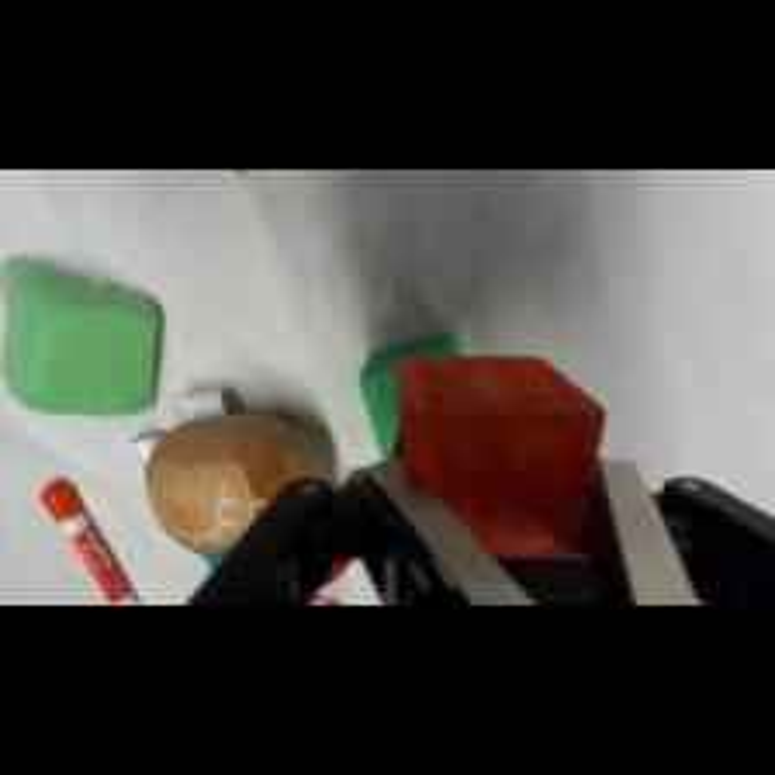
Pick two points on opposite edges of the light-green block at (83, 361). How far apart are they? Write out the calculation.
Real size ≈ 7.9 cm
Edges: (83, 281), (83, 413)
Apparent size = 413 - 281 = 132 px
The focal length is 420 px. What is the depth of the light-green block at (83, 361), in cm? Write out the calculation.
Depth = focal length · real size / apparent size = 420 · 7.9 / 132 = 25.1 cm
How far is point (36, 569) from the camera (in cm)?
34.0
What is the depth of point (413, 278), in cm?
25.1
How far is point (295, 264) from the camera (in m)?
0.253
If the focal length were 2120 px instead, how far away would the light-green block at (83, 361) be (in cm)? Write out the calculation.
Depth = focal length · real size / apparent size = 2120 · 7.9 / 132 = 126.9 cm
